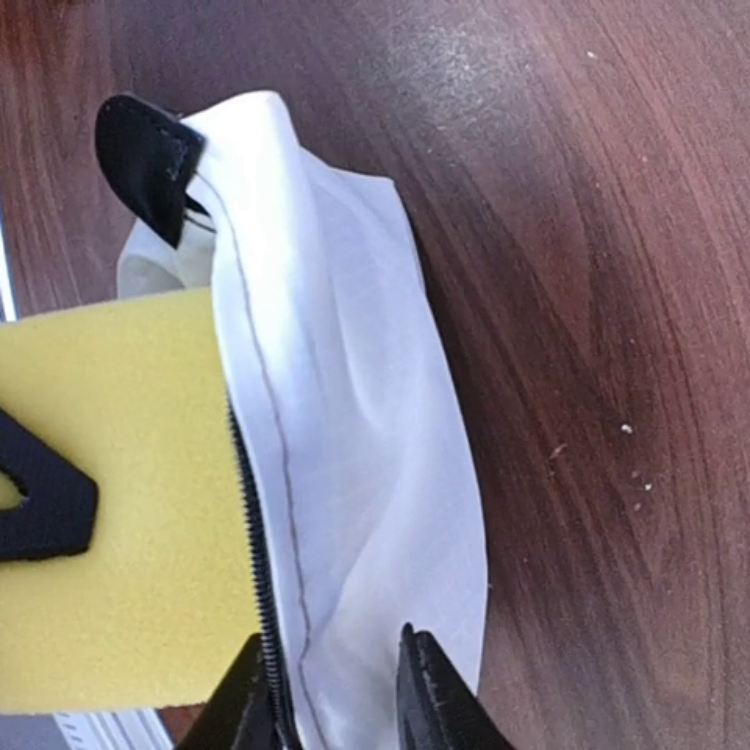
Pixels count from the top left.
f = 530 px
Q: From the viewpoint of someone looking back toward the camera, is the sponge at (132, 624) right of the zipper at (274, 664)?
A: Yes.
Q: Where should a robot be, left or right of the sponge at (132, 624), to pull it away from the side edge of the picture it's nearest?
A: Right.
